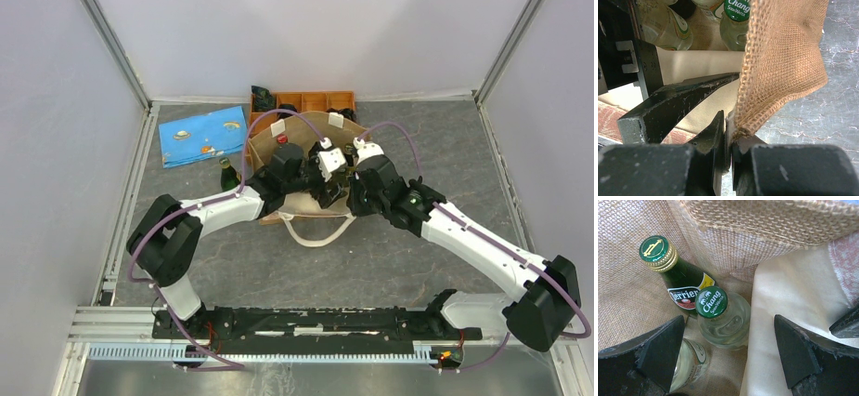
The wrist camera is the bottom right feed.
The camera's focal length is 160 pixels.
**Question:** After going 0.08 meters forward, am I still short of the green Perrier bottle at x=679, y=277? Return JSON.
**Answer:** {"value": false}

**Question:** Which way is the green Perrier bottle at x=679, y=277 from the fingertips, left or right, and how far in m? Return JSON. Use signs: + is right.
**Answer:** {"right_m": -0.048}

